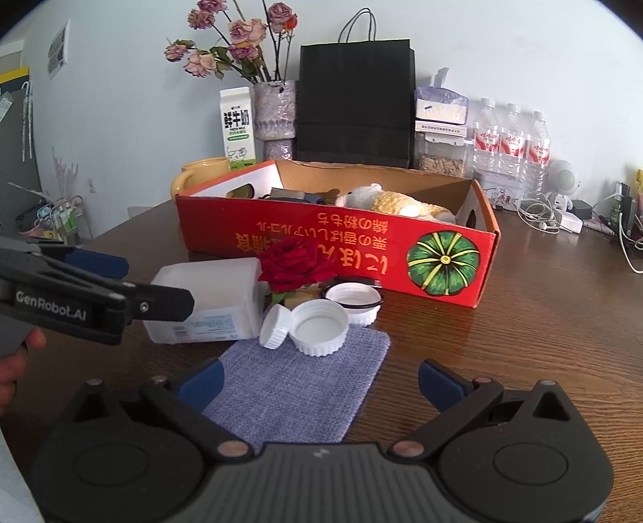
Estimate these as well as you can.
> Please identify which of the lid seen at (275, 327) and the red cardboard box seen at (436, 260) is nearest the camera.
The lid.
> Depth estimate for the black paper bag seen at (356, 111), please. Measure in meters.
0.542 meters.
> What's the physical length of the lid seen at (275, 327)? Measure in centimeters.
2.9 centimeters.
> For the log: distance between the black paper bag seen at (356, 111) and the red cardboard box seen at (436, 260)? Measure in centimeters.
47.2 centimeters.
